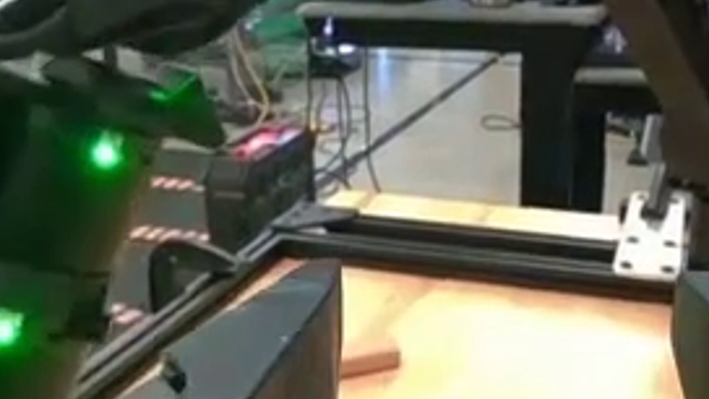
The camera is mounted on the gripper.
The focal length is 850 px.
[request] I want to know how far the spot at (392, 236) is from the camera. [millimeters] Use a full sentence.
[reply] The camera depth at the spot at (392, 236) is 754 mm.
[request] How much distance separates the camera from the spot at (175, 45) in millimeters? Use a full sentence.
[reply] In camera coordinates, the spot at (175, 45) has a depth of 267 mm.
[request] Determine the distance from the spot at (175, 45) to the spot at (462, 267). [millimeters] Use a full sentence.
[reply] distance from the spot at (175, 45) to the spot at (462, 267) is roughly 459 mm
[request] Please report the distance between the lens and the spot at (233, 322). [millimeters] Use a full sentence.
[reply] The distance between the lens and the spot at (233, 322) is 88 mm.
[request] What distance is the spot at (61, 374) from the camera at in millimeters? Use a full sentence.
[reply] The range from the camera to the spot at (61, 374) is 269 mm.
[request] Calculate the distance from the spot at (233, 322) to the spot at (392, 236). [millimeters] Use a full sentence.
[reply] The straight-line distance between the spot at (233, 322) and the spot at (392, 236) is 669 mm.
